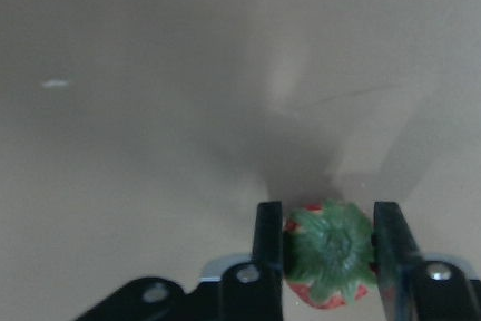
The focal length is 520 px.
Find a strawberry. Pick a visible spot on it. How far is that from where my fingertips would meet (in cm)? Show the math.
Where the fingertips would meet: at (329, 234), depth ≈ 15.9 cm
Strawberry: at (330, 251), depth ≈ 14.9 cm
Forward = object depth - fingertip depth = 14.9 - 15.9 = -1.0 cm
Right of the fingertips ≈ 0.0 cm
Down from the fingertips ≈ 0.2 cm
Straight-line distance = √(forward² + right² + down²) = √((-1.0)² + 0.0² + 0.2²) = 1.0 cm
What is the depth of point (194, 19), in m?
0.125
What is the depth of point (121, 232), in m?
0.161
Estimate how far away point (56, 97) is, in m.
0.132
